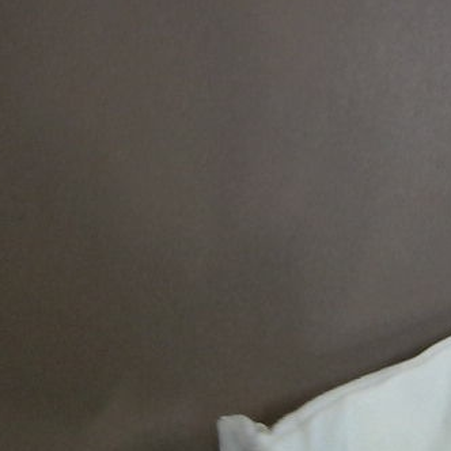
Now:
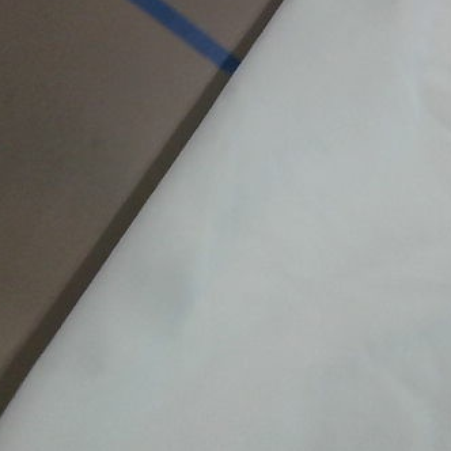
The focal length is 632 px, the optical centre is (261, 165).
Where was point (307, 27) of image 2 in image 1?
out of view
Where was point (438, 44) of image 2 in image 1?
out of view
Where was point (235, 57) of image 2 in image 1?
out of view
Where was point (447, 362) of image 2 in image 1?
out of view
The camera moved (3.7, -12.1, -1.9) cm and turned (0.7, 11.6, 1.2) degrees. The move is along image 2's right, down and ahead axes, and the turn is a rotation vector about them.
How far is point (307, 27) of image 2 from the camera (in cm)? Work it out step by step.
Same point in image 1: out of view, so can't triangulate
Depth by eye: about 30.4 cm
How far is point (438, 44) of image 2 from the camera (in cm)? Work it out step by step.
Same point in image 1: out of view, so can't triangulate
Depth by eye: about 35.2 cm
